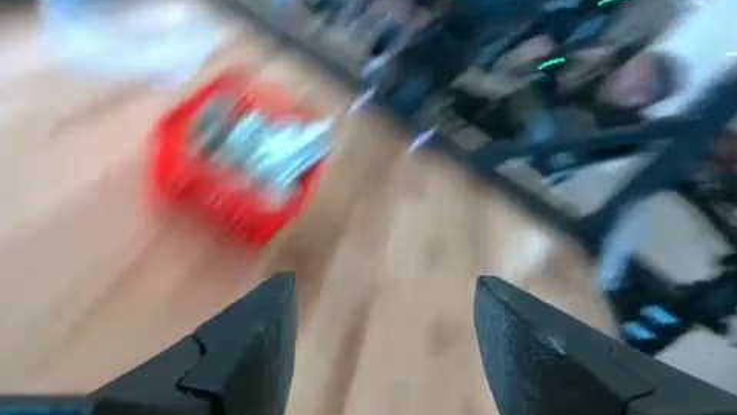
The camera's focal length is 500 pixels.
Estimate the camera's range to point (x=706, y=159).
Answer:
Estimated at 70.6 centimeters.
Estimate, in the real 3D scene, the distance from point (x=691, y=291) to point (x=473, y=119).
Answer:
That's roughly 43.1 centimeters.
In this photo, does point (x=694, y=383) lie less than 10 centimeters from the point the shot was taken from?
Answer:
Yes.
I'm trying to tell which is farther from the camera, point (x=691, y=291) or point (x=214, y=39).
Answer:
The farther one is point (x=691, y=291).
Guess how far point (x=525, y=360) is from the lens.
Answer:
It's roughly 8.8 centimeters from the lens.
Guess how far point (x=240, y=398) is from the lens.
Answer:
It's roughly 7.1 centimeters from the lens.
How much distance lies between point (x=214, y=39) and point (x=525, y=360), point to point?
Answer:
Around 62.7 centimeters, point to point.
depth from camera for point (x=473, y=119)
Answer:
75.3 centimeters or so.
